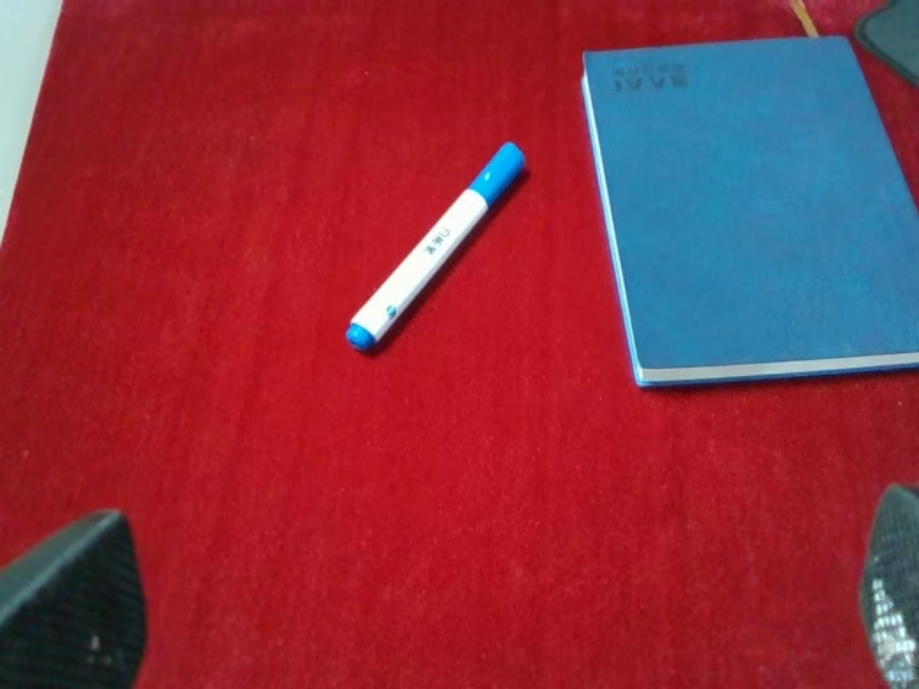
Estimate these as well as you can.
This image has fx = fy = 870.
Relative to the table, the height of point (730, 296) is 1.5 centimeters.
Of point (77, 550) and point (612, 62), point (612, 62) is lower.
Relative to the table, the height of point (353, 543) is 0.0 centimeters.
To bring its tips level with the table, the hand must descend 25.2 centimeters.
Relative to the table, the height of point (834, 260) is 1.7 centimeters.
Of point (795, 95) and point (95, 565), point (795, 95) is lower.
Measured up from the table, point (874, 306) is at 1.6 centimeters.
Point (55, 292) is 0.0 centimeters above the table.
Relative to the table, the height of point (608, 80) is 1.7 centimeters.
